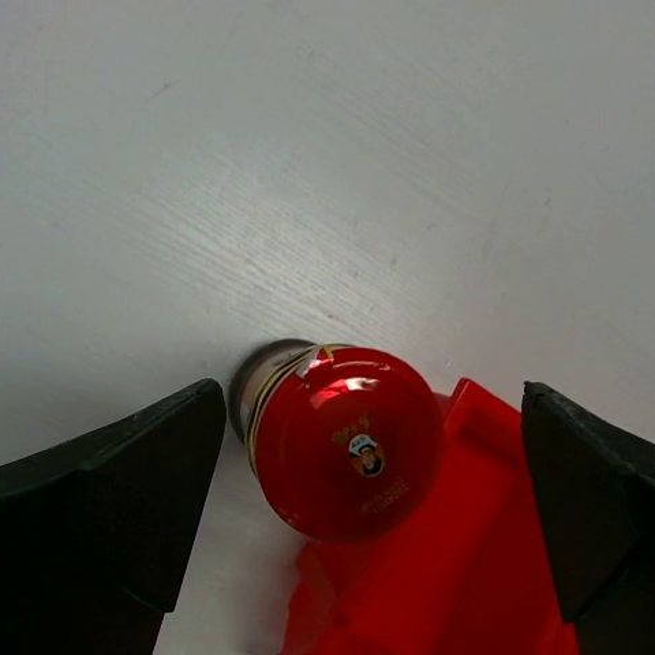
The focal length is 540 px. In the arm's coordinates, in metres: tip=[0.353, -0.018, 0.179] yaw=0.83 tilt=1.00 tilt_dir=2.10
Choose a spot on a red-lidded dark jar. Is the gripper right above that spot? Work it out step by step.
Red-lidded dark jar: at (347, 444)
Where the gripper would land: (340, 388)
Gap right in the picture ~ 0.003 m
Gap up in the picture ~ -0.018 m
Picture right, in the arm's axes = (cos(yaw), sin(yaw)) = (cos(0.83), sin(0.83)) = (0.675, 0.738)
Picture up, in the arm's axes = (-sin(yaw), cos(yaw)) = (-0.738, 0.675)
Move = gap right * picture right + gap up * picture up = 0.003 * (0.675, 0.738) + (-0.018) * (-0.738, 0.675) = (0.015, -0.010) m
Goal = tip + move = (0.353, -0.018) + (0.015, -0.010) = (0.368, -0.028) m
Length of the move = sqrt(0.015**2 + (-0.010)**2) = 0.018 m
Lined up (within 0.02 m)? 0.018 < 0.02, so yes
